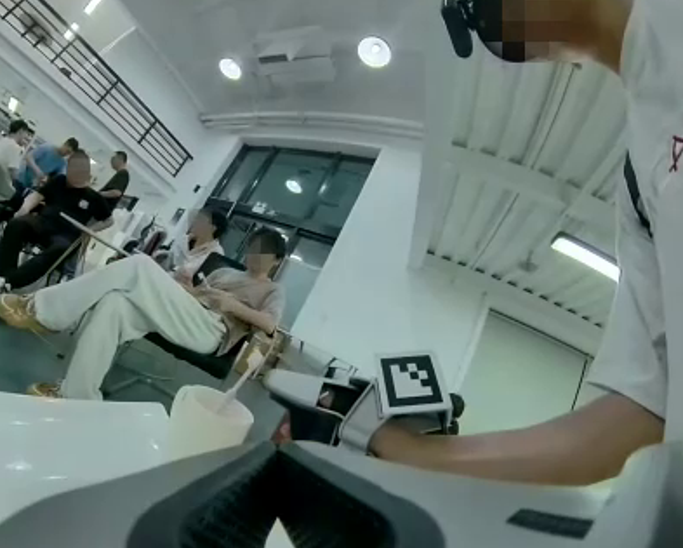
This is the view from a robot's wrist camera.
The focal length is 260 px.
- Can you see the cup?
- yep
- Now determine: the point at (x=68, y=359) or the point at (x=91, y=472), which is farther from the camera?
- the point at (x=68, y=359)
